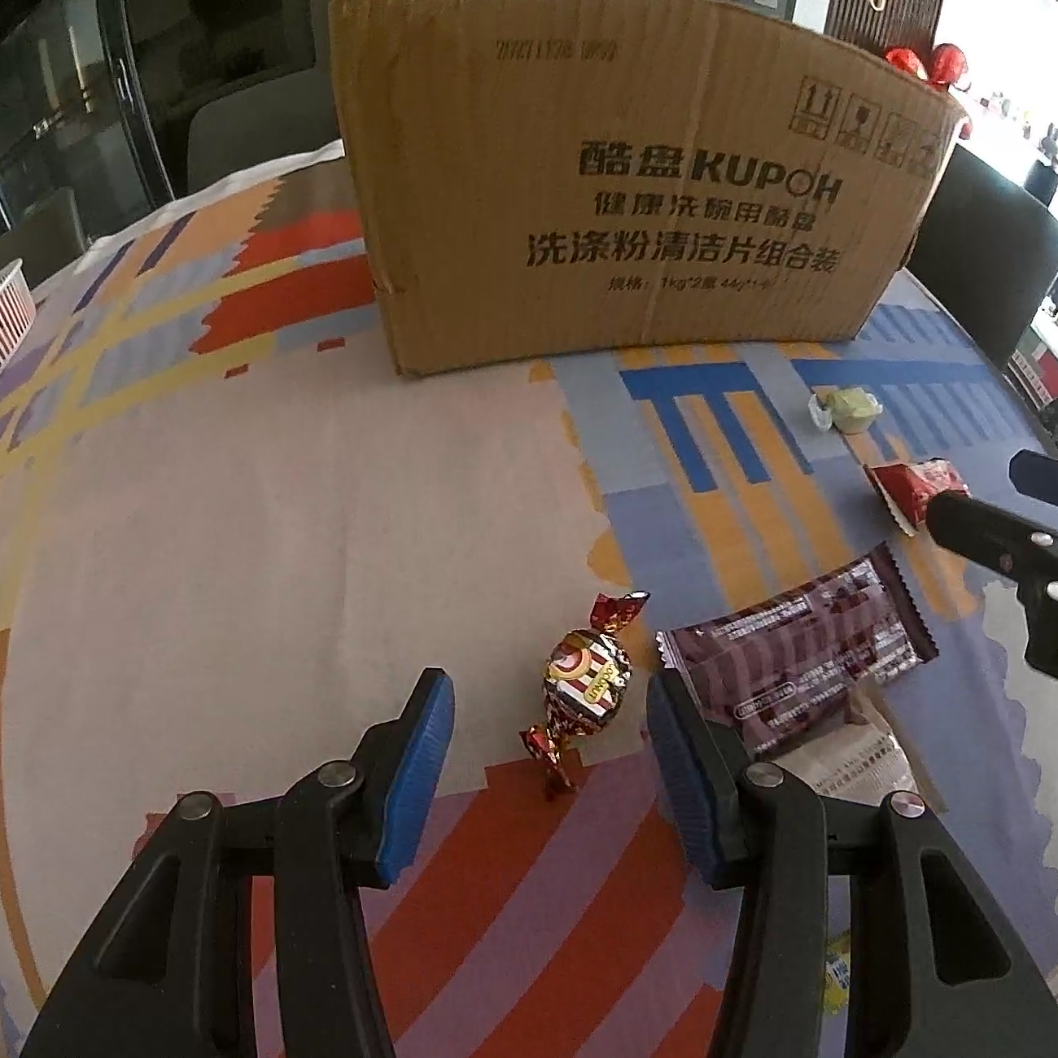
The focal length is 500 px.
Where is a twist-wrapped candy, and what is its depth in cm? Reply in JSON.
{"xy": [585, 681], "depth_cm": 11.9}
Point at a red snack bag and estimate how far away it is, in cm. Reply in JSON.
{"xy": [906, 487], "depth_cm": 15.1}
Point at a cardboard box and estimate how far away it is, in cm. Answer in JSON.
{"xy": [571, 174], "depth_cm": 11.9}
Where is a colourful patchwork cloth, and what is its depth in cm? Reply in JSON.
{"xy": [196, 548], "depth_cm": 15.0}
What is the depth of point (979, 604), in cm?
14.8
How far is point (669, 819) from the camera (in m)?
0.118
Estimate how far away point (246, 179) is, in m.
0.352
